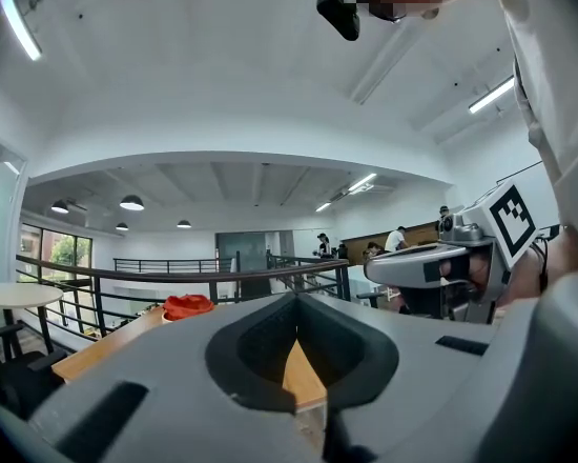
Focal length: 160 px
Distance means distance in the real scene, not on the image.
[request] Report the point-to-point distance between pixel 418,145 and pixel 412,217.
[reply] 2.53m
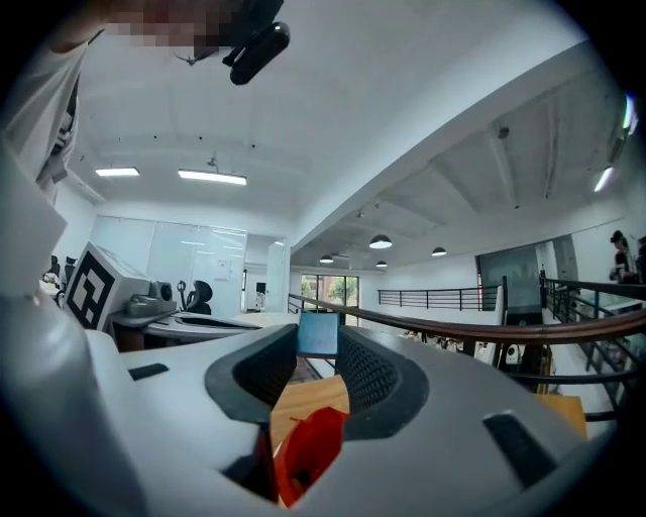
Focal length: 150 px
[request] Report the point-to-point distance between pixel 444,230 and pixel 396,160.
[reply] 6.03m
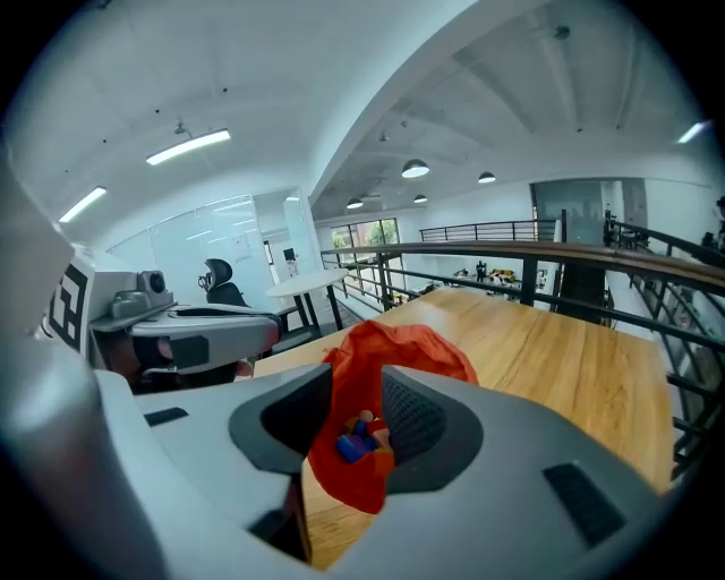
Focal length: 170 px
[request] Report the point-to-point distance between pixel 239,171 and pixel 276,297.
[reply] 2.91m
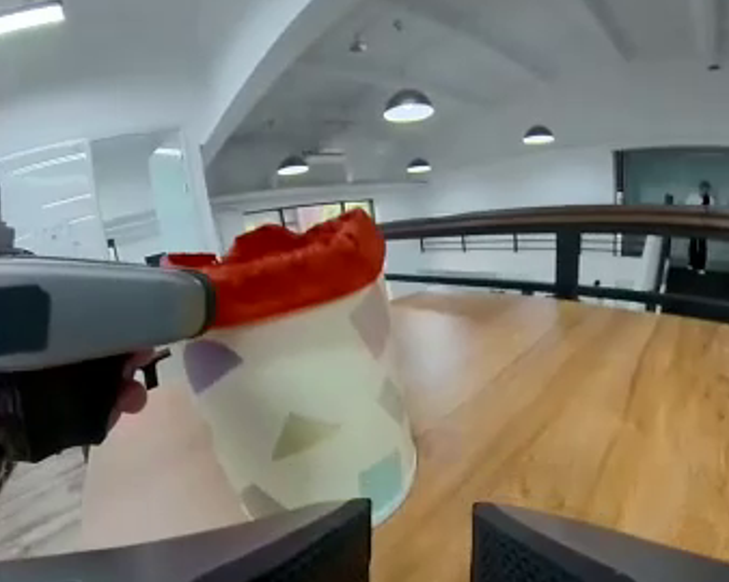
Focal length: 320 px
[request] Report the point-to-point distance between pixel 296,300 and pixel 171,417.
[reply] 0.49m
